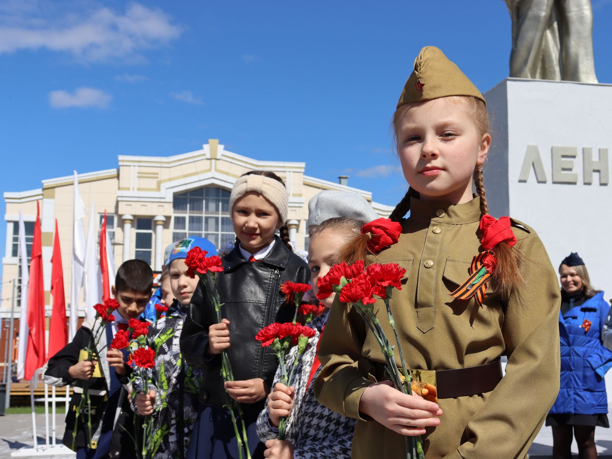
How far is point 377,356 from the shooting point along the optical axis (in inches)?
56.5

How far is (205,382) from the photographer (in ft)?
8.30

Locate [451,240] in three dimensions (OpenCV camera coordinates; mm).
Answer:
(351, 25, 1505)

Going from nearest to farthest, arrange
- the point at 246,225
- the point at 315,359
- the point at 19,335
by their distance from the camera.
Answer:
1. the point at 315,359
2. the point at 246,225
3. the point at 19,335

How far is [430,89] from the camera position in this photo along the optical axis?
59.4 inches

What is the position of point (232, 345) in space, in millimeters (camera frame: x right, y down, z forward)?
(-286, 454, 2454)

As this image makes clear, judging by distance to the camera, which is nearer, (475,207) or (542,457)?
(475,207)

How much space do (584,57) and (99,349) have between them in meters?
5.87

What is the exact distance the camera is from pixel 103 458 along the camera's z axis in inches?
143

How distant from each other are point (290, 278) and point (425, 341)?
4.08 ft

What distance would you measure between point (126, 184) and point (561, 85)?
22.5 meters

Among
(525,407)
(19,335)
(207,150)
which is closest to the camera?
(525,407)

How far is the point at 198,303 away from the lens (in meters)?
2.54

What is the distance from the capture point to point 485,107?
1.60 m

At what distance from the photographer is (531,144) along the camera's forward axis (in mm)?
6330

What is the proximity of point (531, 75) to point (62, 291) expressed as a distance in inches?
259

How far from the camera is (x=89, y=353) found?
3722 mm

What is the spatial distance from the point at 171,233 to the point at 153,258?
1456mm

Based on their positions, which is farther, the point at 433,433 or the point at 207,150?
the point at 207,150

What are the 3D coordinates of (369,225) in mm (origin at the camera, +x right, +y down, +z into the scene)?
(160, -9, 1583)

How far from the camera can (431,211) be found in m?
1.58

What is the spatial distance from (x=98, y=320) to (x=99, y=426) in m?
0.73

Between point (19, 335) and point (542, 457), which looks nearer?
point (542, 457)
